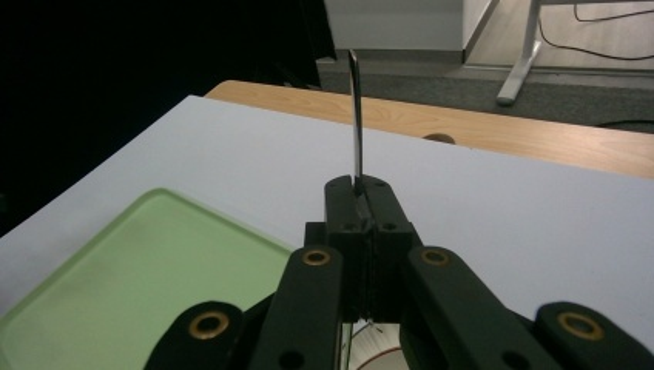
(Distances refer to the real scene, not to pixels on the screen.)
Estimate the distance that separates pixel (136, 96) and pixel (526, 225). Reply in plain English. 107.0 centimetres
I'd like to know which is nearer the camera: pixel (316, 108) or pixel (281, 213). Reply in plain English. Pretty sure it's pixel (281, 213).
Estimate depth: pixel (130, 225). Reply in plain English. Somewhere near 47.9 centimetres.
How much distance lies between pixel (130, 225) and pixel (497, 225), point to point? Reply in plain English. About 47.7 centimetres, straight-line.
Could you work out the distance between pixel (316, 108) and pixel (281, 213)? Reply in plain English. Around 25.4 centimetres.
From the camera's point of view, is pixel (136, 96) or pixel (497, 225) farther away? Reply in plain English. Probably pixel (136, 96).
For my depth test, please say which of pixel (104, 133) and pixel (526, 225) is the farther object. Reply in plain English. That's pixel (104, 133).
